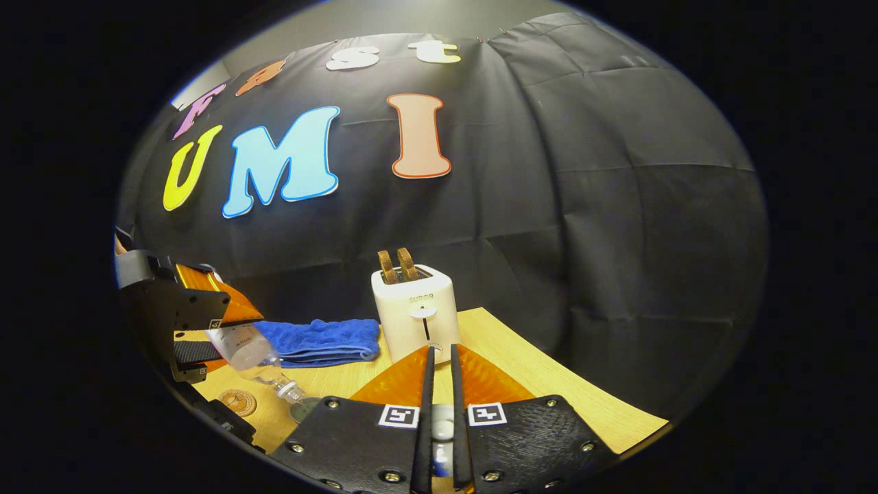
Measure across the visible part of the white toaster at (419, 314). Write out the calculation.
Real span ≈ 11.7 cm
Edge pixels: (380, 322), (456, 308)
Span in the image = √((456 − 380)² + (322 − 308)²) = 77 px
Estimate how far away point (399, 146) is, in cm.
50.1
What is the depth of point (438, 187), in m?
0.546
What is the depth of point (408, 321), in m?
0.302
